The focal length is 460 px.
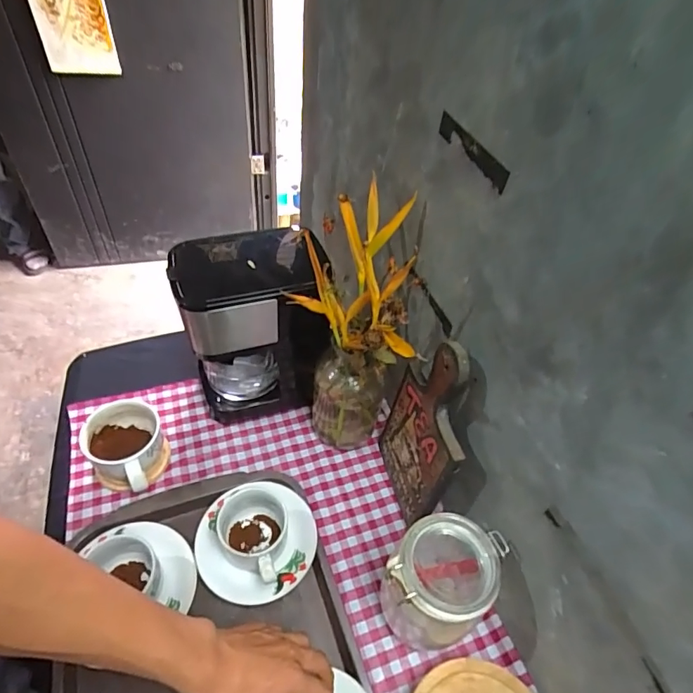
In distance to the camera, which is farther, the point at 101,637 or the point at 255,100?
the point at 255,100

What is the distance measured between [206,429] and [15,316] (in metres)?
1.30

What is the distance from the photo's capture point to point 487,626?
0.54 meters

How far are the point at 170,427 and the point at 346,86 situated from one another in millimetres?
571

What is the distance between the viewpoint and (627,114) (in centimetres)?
28.6

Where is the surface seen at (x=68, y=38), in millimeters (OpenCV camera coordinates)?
(-704, -780, 1155)

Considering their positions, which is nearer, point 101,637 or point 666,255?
point 666,255

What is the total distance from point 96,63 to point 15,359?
941mm

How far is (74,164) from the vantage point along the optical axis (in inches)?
53.71

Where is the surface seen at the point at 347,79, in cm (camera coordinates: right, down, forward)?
(0.2, -39.7, 67.8)

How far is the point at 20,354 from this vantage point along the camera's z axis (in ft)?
4.88

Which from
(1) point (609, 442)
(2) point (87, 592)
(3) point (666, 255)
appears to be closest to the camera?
(3) point (666, 255)

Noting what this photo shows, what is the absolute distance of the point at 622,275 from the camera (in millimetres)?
307

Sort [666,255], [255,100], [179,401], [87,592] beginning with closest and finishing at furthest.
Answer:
[666,255] → [87,592] → [179,401] → [255,100]

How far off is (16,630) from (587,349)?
0.42 meters

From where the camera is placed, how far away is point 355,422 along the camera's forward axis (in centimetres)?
69.4

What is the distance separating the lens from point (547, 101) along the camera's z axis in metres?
0.34

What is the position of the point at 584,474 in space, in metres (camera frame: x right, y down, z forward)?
(0.192, 0.103, 0.367)

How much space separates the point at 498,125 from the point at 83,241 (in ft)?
5.48

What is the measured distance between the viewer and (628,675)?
0.36 m

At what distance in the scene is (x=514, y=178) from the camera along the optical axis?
38.2 centimetres

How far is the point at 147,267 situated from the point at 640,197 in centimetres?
178.6

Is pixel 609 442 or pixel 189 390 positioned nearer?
pixel 609 442
